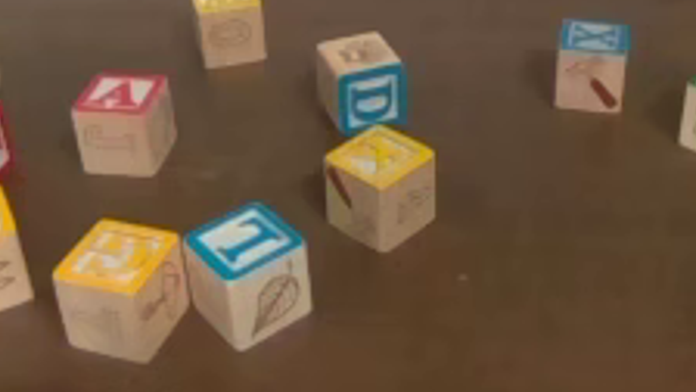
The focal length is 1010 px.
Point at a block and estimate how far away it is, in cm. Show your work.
Position in the image: (243, 250)
Edges: (221, 218), (278, 332)
Size in pixels = √((278 - 221)² + (332 - 218)²) = 127 px
Actual size ≈ 4.3 cm
Distance from the camera = focal length × actual size / size in pixels = 1010 × 4.3 / 127 = 34.2 cm
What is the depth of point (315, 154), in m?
0.432
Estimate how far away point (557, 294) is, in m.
0.360
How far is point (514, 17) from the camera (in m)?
0.548
